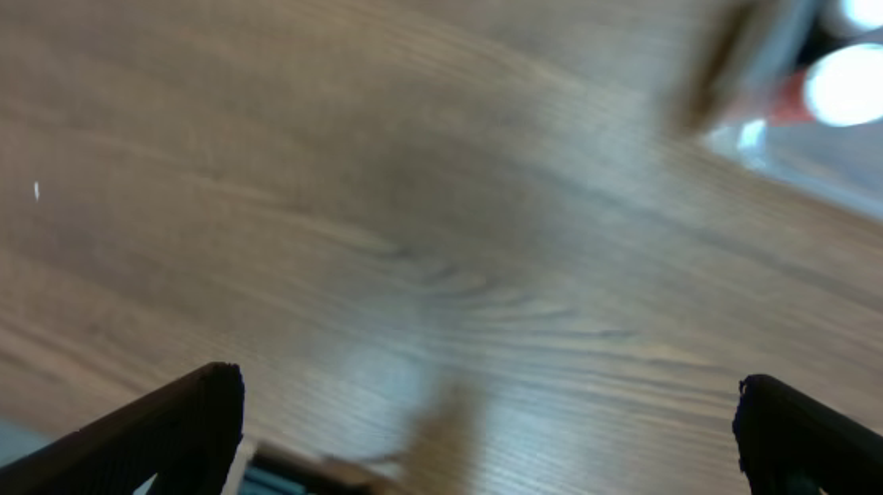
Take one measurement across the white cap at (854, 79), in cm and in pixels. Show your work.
Physical span: about 3.4 cm
Endpoints: (847, 49), (866, 122)
Span in the image = sqrt((866 - 847)^2 + (122 - 49)^2) = 75 px
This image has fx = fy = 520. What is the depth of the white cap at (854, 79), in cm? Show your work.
Depth = focal length * physical span / span in the image = 520 * 3.4 / 75 = 23.6 cm
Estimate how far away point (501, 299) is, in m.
0.390
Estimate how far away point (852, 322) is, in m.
0.379
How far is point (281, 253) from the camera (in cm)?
39.4
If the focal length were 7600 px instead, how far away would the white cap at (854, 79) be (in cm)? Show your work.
Depth = focal length * physical span / span in the image = 7600 * 3.4 / 75 = 344.5 cm
